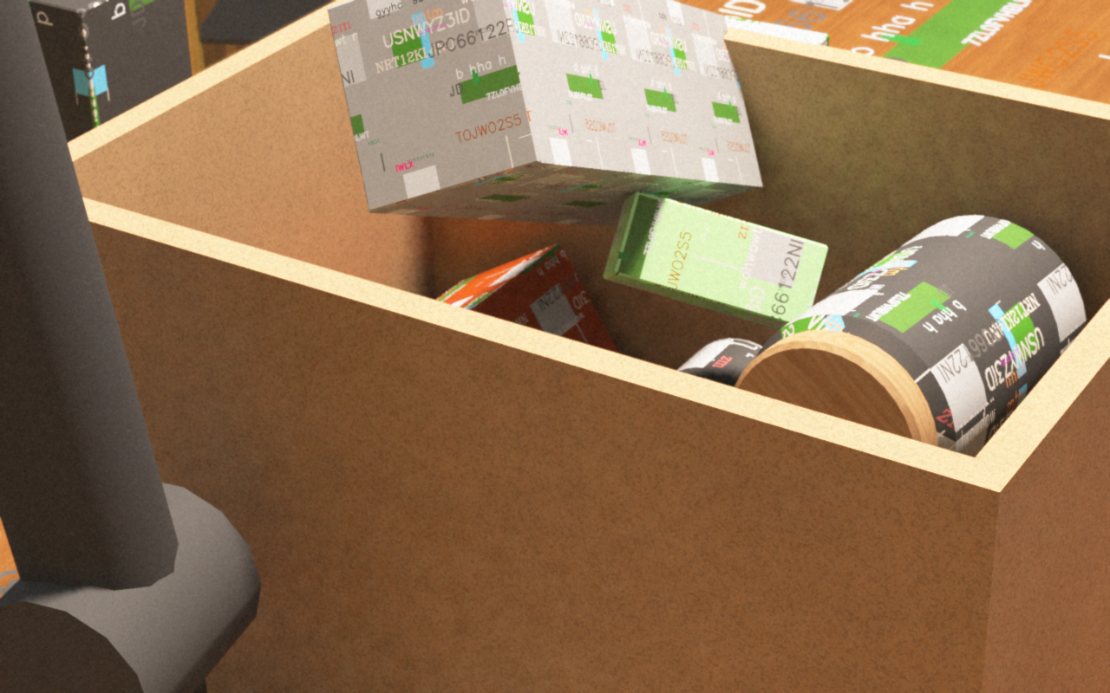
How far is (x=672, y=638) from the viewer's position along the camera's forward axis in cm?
69.9

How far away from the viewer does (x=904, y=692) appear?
0.657 meters

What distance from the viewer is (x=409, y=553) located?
29.45 inches

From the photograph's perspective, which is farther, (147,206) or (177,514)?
(147,206)

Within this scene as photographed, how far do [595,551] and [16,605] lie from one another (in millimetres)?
180

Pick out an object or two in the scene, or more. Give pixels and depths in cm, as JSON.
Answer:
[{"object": "box", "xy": [714, 261], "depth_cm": 81.4}]

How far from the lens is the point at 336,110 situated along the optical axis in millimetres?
934

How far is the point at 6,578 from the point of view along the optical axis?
3.148ft

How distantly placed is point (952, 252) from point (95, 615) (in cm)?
33.2

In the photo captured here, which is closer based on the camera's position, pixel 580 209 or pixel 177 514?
pixel 177 514

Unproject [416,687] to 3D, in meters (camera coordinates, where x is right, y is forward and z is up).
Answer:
(-0.048, 0.777, -0.118)

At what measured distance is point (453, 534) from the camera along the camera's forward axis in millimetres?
732

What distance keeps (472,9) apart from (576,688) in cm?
22.3

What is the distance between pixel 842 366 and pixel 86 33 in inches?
16.56

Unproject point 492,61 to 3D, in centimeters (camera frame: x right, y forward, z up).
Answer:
(-2.0, 72.1, 9.2)

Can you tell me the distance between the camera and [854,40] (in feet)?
4.785

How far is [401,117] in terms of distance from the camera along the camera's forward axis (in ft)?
2.417

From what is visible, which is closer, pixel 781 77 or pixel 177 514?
pixel 177 514
